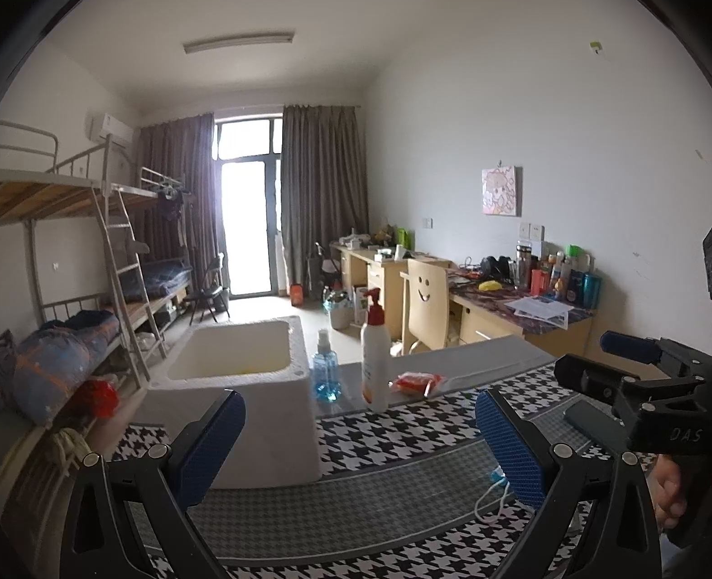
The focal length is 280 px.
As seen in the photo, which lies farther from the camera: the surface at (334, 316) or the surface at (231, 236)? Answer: The surface at (231, 236)
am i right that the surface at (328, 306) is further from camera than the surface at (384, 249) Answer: Yes
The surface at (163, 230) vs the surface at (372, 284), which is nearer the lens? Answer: The surface at (372, 284)
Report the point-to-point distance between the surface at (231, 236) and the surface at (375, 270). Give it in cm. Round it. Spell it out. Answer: Two hundred forty-six centimetres
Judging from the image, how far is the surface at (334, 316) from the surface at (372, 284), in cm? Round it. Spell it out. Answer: Sixty-eight centimetres
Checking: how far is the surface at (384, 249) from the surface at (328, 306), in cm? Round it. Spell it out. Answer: Ninety-three centimetres
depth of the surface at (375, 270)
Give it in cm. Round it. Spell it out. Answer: Two hundred nine centimetres
